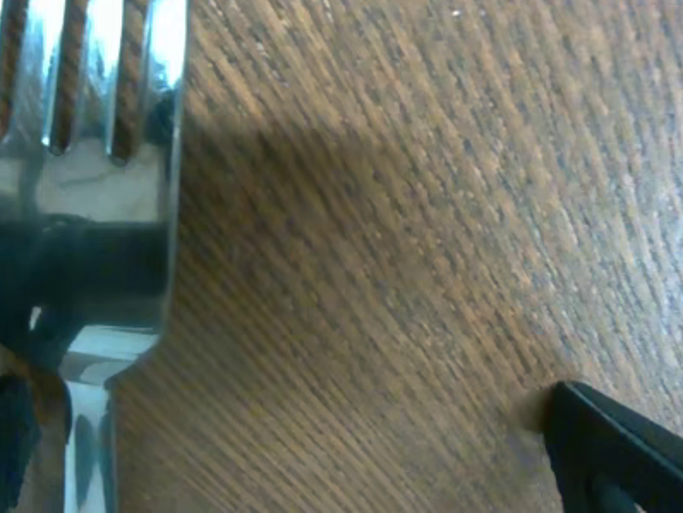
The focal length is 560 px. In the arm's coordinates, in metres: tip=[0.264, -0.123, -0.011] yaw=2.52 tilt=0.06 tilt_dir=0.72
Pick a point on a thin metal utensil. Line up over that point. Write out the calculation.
Thin metal utensil: pixel (55, 220)
Where the gripper would land: (283, 406)
Offset right in the picture ≈ -0.029 m
Offset up in the picture ≈ 0.040 m
Picture right, in the arm's axes = (cos(yaw), sin(yaw)) = (cos(2.52), sin(2.52)) = (-0.813, 0.582)
Picture up, in the arm's axes = (-sin(yaw), cos(yaw)) = (-0.582, -0.813)
Move = offset right × picture right + offset up × picture up = -0.029 × (-0.813, 0.582) + 0.040 × (-0.582, -0.813) = (0.000, -0.049) m
Goal = tip + move = (0.264, -0.123) + (0.000, -0.049) = (0.264, -0.172) m
Length of the move = √(0.000² + (-0.049)²) = 0.049 m
Lined up before the move (within 0.02 m)? 0.049 ≥ 0.02, so no
